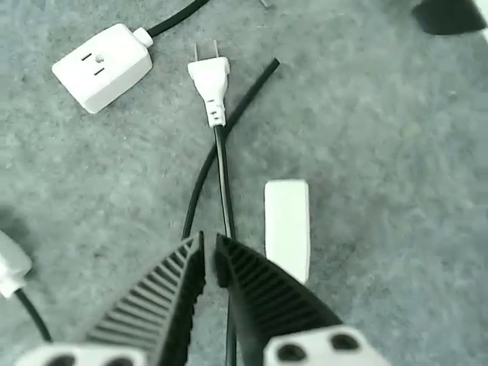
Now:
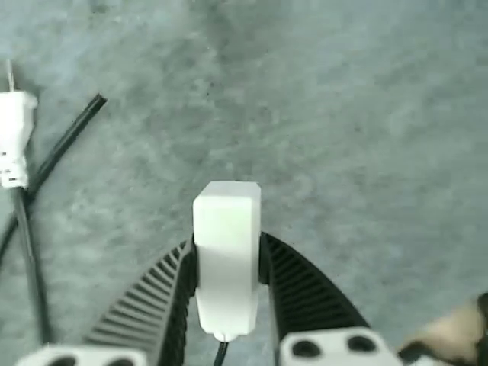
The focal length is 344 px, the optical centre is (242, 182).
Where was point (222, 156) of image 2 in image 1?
[368, 100]
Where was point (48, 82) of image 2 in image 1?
[238, 58]
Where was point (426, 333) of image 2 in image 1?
out of view
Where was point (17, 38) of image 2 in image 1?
[217, 31]
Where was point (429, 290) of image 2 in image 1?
out of view
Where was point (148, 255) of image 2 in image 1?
[312, 182]
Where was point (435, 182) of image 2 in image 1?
out of view
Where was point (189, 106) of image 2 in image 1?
[339, 65]
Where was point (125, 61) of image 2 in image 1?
[290, 39]
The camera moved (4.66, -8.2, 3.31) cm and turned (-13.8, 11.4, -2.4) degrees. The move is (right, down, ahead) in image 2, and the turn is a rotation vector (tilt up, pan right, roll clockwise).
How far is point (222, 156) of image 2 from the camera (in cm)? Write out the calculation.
In image 1: (368, 100)
Lens distortion: small
Without the rotation = (368, 100) rotated by (13.8, -11.4, 2.4) degrees = (307, 17)
Shift in y = 17 - 156 = -139 px
Pixels from centre = 17 - 182 = -165 px
Depth = (focal length · move down - pixels from centre · move ahead) / shift = (344 · (-8.2) - (-165) · 3.31) / (-139) = (-2820.8 - (-546.15)) / (-139) = -2274.65 / (-139) = 16.4 cm
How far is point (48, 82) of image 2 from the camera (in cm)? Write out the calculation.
In image 1: (238, 58)
Lens distortion: small
Without the rotation = (238, 58) rotated by (13.8, -11.4, 2.4) degrees = (171, -53)
Shift in y = -53 - 82 = -135 px
Pixels from centre = -53 - 182 = -235 px
Depth = (focal length · move down - pixels from centre · move ahead) / shift = (344 · (-8.2) - (-235) · 3.31) / (-135) = (-2820.8 - (-777.85)) / (-135) = -2042.95 / (-135) = 15.1 cm
